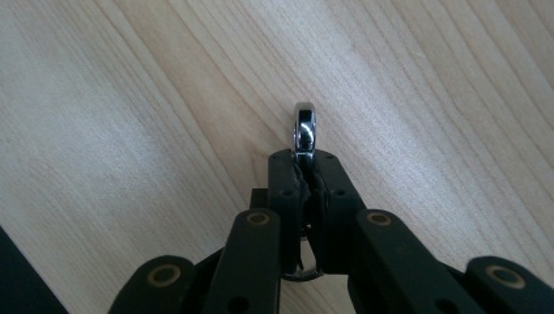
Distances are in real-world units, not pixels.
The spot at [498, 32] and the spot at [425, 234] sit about 0.085 m from each other.
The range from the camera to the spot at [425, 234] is 0.114 m.
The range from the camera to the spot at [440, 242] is 0.114 m.
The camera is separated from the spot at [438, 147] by 0.112 m.
